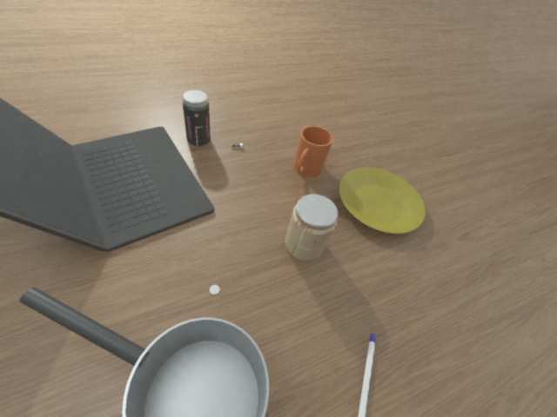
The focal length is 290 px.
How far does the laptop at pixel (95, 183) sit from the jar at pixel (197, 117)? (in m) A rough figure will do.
About 0.27 m.
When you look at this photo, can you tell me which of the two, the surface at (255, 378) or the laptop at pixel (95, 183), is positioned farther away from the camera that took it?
The laptop at pixel (95, 183).
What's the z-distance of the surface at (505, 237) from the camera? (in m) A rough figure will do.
About 0.72 m.
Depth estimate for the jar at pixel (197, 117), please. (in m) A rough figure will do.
About 0.71 m.
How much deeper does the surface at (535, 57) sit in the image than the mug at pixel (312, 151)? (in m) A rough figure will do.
About 0.96 m.
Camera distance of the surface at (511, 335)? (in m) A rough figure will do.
About 0.56 m.
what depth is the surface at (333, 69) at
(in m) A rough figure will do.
About 1.19 m.
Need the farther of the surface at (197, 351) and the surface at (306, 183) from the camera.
The surface at (306, 183).
